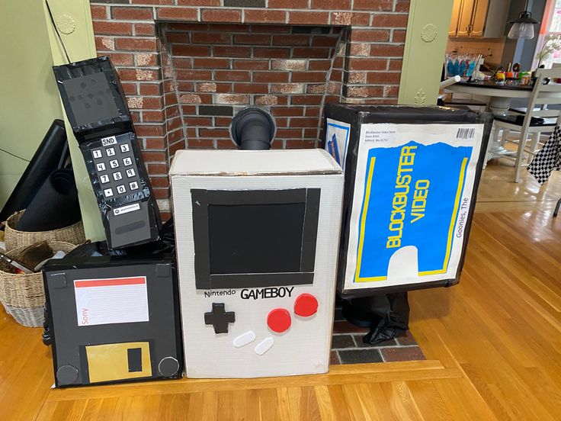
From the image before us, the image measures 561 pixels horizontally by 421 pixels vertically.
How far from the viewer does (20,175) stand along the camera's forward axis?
2750 millimetres

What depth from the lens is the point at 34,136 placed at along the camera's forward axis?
8.67 feet

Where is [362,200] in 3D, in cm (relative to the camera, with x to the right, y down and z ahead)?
(29, -3, 151)

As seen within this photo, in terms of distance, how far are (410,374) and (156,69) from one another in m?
1.62

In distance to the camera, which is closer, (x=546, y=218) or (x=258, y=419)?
(x=258, y=419)

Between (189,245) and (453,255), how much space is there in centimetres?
102

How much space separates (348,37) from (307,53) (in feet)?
0.81

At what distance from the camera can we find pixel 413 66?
6.50 ft

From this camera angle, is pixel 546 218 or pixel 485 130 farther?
pixel 546 218

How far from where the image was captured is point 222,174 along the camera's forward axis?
51.6 inches

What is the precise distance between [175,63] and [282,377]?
151 centimetres

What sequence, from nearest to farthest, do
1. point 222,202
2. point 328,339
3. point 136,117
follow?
point 222,202, point 328,339, point 136,117

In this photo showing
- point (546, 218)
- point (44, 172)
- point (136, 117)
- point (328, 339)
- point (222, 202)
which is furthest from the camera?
point (546, 218)

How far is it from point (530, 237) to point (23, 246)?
2970 mm

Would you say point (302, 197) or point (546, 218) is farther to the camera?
point (546, 218)

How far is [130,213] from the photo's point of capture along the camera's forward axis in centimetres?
153

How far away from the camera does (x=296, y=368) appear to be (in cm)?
160

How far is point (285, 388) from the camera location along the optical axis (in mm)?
1554

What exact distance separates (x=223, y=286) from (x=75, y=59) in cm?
116

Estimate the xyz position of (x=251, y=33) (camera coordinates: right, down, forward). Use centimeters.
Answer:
(-14, -83, 202)

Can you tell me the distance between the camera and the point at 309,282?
1481 mm

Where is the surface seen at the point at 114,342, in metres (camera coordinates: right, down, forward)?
(-0.58, 0.46, 1.51)

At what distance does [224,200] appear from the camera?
4.37 ft
